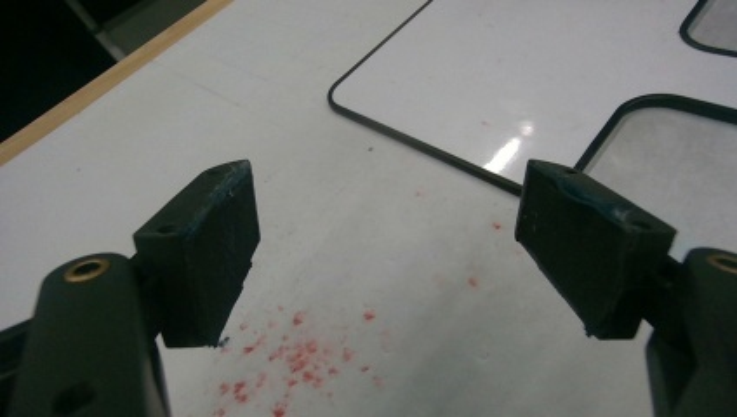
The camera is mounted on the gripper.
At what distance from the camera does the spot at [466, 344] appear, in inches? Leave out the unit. 6
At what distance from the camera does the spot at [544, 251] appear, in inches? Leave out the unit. 4
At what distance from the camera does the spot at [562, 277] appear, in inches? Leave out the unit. 4
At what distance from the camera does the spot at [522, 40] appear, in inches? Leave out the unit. 9
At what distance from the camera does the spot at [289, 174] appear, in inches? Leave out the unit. 9
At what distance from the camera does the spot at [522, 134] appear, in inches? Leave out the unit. 7
